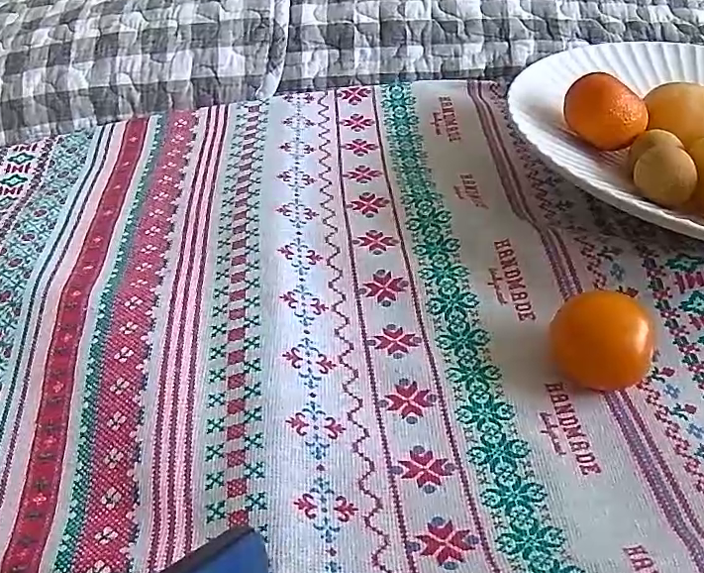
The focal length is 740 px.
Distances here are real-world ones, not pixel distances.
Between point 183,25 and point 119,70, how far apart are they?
4.6 cm

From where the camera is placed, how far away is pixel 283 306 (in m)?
0.270

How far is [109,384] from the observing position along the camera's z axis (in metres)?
0.247

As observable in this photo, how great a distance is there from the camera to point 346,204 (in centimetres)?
33.0

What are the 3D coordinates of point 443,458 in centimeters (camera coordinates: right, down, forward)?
(2.7, 5.2, 22.0)

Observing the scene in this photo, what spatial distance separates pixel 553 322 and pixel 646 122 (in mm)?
126

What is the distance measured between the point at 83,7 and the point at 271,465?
353 millimetres

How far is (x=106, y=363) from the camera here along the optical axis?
255mm

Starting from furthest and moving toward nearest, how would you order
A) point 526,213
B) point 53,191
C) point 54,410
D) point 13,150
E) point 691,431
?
point 13,150, point 53,191, point 526,213, point 54,410, point 691,431

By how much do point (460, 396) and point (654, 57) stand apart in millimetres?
257

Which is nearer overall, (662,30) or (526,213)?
(526,213)

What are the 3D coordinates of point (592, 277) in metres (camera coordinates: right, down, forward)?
(0.091, -0.004, 0.271)

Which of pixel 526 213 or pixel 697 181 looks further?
pixel 526 213

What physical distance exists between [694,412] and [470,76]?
259 millimetres

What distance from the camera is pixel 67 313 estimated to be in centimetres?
27.9

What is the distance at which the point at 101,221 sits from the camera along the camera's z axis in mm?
341

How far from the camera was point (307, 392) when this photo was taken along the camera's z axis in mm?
239

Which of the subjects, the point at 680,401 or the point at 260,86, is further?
the point at 260,86

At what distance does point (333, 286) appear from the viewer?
287mm

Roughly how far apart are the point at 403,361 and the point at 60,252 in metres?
0.172

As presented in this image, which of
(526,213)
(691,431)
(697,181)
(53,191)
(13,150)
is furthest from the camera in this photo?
(13,150)

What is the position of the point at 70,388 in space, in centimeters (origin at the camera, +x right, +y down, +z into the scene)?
(-10.2, 3.3, 25.0)

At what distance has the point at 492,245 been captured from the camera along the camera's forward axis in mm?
292
